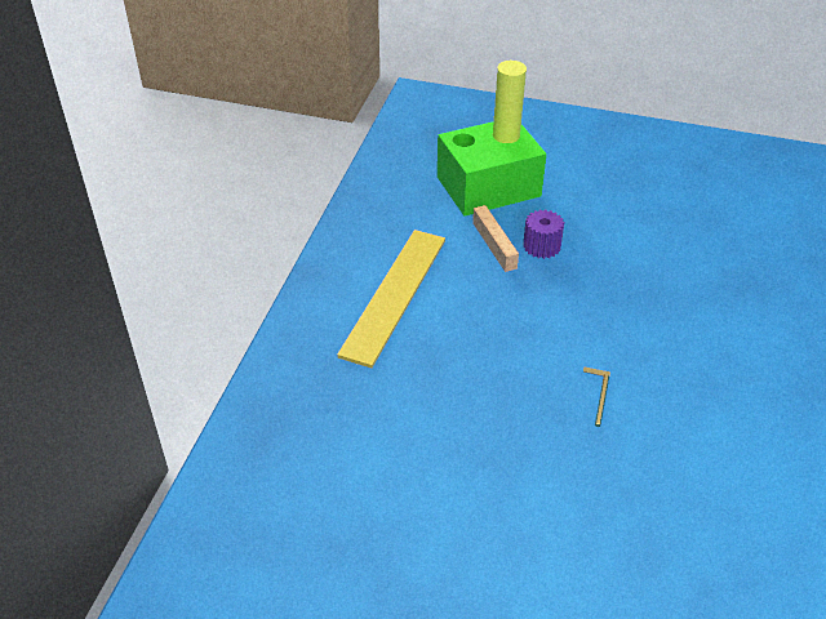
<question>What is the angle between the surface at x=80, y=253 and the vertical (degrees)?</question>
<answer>0 deg</answer>
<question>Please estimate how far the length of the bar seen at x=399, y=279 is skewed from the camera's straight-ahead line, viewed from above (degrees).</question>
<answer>22 deg</answer>
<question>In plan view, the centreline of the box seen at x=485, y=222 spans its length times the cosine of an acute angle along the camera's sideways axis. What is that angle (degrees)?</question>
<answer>69 deg</answer>
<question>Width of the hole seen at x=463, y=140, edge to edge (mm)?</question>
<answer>16 millimetres</answer>
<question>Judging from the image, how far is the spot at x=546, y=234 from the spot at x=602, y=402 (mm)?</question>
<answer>132 millimetres</answer>
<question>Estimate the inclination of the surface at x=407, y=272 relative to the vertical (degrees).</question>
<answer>90 deg</answer>
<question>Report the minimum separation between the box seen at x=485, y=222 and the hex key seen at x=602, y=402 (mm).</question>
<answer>95 millimetres</answer>
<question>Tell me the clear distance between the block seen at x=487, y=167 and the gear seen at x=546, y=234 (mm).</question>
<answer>36 millimetres</answer>
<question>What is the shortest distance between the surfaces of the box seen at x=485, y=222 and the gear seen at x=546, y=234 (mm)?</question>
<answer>13 millimetres</answer>
